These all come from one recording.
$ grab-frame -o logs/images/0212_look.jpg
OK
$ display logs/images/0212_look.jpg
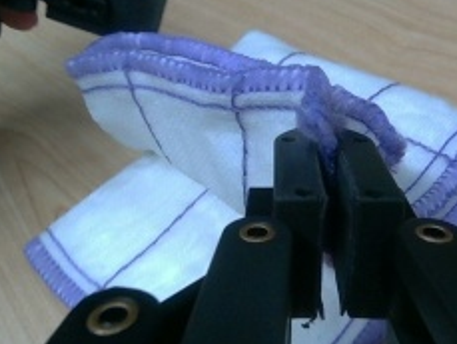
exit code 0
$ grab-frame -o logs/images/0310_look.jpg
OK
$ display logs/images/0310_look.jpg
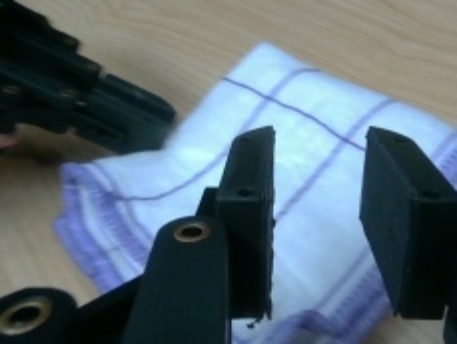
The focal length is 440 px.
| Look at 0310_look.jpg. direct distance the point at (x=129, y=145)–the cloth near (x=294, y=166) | 8.5 cm |
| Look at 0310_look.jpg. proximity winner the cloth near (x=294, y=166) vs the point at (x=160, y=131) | The cloth near (x=294, y=166) |
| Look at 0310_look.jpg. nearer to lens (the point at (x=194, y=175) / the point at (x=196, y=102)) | The point at (x=194, y=175) |
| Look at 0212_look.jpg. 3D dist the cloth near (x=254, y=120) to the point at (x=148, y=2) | 7.8 cm |
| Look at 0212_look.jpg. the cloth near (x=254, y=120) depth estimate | 11.9 cm |
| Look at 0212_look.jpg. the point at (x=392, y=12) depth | 23.9 cm |
